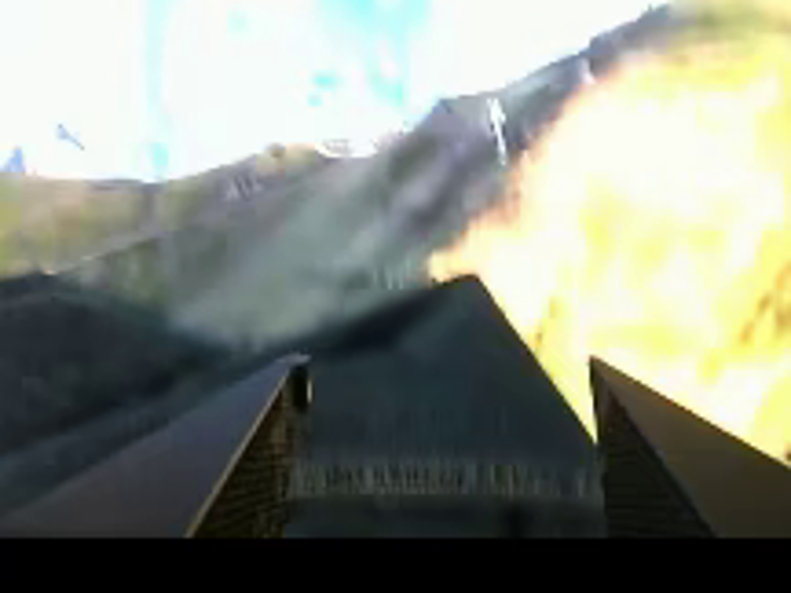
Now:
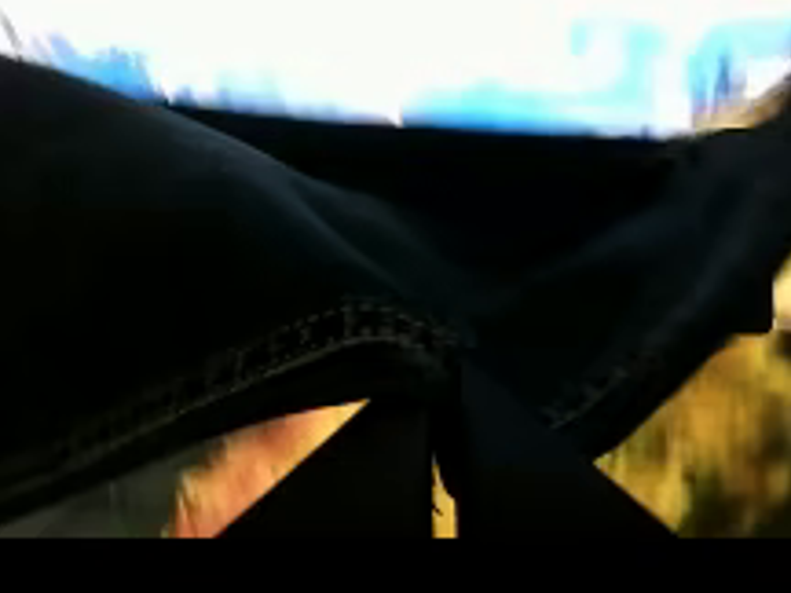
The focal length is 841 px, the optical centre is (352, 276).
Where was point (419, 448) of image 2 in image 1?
on the gripper
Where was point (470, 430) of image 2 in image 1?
on the gripper
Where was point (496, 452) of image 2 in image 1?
on the gripper
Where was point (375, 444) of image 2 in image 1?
on the gripper
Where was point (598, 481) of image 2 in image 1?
on the gripper
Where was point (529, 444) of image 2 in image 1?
on the gripper
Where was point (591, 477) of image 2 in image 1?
on the gripper
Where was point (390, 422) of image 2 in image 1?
on the gripper
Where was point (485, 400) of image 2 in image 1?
on the gripper
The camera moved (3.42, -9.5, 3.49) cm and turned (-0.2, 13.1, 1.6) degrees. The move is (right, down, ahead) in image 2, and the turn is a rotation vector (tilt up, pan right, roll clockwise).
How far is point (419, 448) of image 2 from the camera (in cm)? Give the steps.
Same point in image 1: it moves with the camera, so can't triangulate
Depth ~ 12.4 cm
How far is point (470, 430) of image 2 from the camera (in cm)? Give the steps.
Same point in image 1: it moves with the camera, so can't triangulate
Depth ~ 13.2 cm
